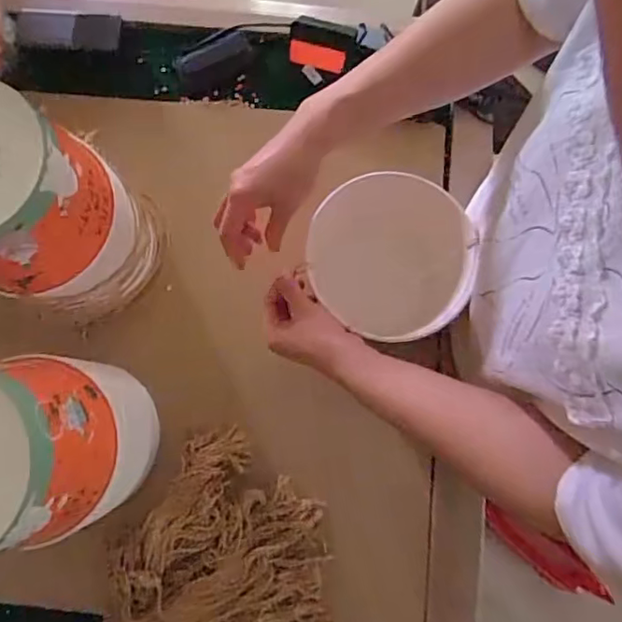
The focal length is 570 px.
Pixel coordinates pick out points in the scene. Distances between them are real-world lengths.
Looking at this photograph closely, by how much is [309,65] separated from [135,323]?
1.228 feet

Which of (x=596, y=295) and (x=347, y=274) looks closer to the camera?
(x=596, y=295)

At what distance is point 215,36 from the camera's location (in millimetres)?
689

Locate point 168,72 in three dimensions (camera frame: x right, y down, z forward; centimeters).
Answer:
(-18.0, -30.2, 69.1)

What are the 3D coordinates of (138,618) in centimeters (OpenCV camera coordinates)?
(-17.0, 30.0, 56.4)

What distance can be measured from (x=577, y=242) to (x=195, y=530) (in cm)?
44.6

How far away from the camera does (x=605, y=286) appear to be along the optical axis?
329 millimetres

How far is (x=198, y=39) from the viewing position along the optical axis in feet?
2.266

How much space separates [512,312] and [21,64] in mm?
625

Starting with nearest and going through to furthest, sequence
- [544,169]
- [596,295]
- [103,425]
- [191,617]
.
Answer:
1. [596,295]
2. [544,169]
3. [103,425]
4. [191,617]

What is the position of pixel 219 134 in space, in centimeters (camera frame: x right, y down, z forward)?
(-11.3, -21.7, 68.1)

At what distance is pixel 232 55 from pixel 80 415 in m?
0.486

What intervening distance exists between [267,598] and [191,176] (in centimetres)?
47.2

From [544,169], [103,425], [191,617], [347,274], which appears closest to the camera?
[544,169]

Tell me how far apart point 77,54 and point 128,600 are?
2.032 ft

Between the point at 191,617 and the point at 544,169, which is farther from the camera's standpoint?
the point at 191,617

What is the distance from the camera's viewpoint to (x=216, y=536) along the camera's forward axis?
0.583m

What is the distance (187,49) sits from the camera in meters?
0.688

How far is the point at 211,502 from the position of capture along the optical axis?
1.942ft

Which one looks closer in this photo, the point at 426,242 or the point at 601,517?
the point at 601,517

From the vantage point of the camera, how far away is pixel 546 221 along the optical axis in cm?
38.7

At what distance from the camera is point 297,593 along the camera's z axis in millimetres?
599

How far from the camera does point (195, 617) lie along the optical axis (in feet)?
1.838
